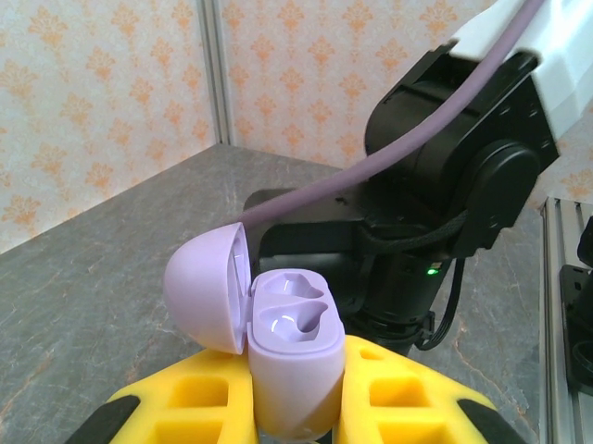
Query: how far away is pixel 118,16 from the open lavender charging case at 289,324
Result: approx. 75.0 centimetres
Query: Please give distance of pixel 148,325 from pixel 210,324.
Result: approx. 40.1 centimetres
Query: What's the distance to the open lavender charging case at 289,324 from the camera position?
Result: approx. 7.8 centimetres
